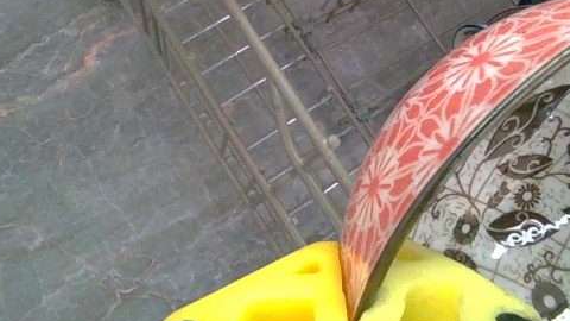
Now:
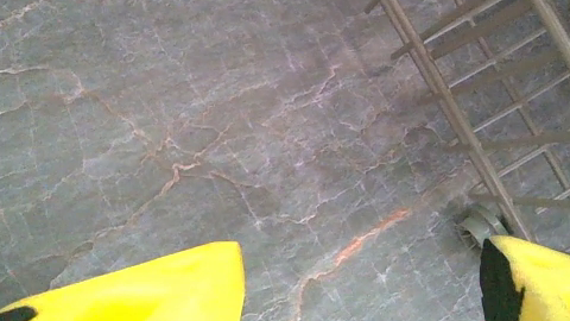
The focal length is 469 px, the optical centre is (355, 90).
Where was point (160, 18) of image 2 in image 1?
[103, 174]
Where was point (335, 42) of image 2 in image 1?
[242, 175]
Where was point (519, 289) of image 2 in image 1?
on the gripper
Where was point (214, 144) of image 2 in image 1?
[149, 269]
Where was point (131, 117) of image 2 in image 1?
[81, 256]
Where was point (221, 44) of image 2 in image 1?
[152, 188]
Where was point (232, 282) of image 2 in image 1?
on the gripper
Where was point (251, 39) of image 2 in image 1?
[175, 182]
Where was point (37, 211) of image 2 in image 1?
out of view
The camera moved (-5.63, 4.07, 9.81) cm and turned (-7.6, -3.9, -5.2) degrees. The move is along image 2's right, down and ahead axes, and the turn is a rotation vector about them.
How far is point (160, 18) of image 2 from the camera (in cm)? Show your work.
Same point in image 1: (103, 174)
Lens distortion: small
With the camera's turn undone = (103, 174) rotated by (7.6, 3.9, 5.2) degrees = (142, 89)
Disparity in y = 89 - 18 = 71 px
Pixels from centre = 89 - 90 = -1 px
Depth = (focal length * move down - pixels from centre * move ahead) / disparity = (469 * 4.07 - (-1) * 9.81) / 71 = (1908.83 - (-9.81)) / 71 = 1918.64 / 71 = 27.0 cm
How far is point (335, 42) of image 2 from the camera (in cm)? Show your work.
Same point in image 1: (242, 175)
Lens distortion: small
With the camera's turn undone = (242, 175) rotated by (7.6, 3.9, 5.2) degrees = (272, 102)
Disparity in x = 272 - 335 = -63 px
Pixels from centre = 272 - 355 = -83 px
Depth = (focal length * move right - pixels from centre * move ahead) / disparity = (469 * (-5.63) - (-83) * 9.81) / (-63) = (-2640.47 - (-814.23)) / (-63) = -1826.24 / (-63) = 29.0 cm
